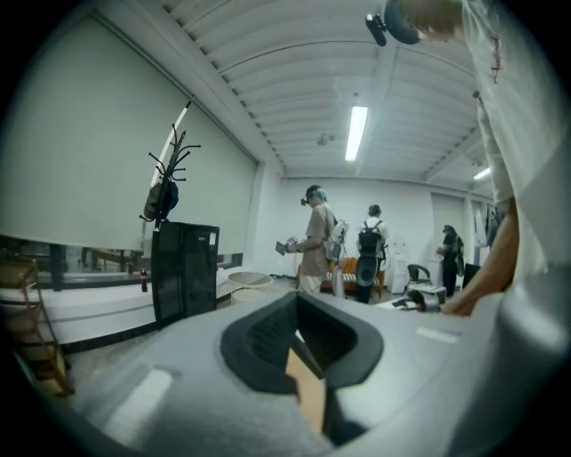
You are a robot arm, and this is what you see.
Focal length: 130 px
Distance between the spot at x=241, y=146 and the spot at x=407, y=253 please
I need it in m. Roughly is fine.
4.1
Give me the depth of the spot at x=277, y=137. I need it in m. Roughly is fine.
2.3
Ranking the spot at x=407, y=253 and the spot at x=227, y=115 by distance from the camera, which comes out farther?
spot at x=407, y=253
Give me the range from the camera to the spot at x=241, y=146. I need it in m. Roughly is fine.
2.2
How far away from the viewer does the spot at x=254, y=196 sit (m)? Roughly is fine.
2.6
